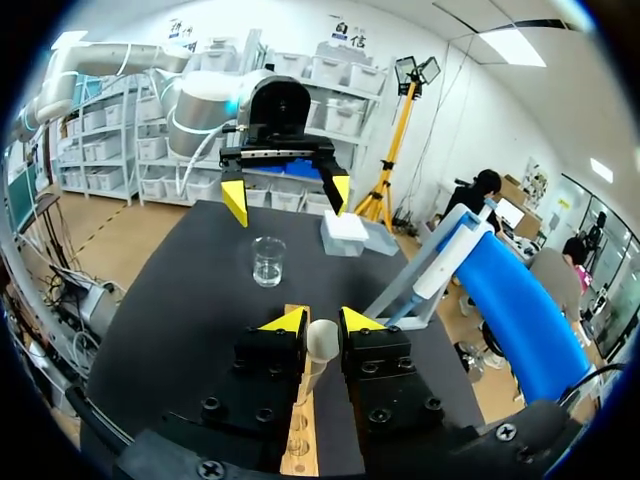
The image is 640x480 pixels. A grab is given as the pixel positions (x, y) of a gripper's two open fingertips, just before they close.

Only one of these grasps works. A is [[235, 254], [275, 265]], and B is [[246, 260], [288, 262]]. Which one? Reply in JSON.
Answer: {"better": "B", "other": "finger_hits_object"}

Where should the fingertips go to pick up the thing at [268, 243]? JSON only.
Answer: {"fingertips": [[247, 258], [289, 261]]}

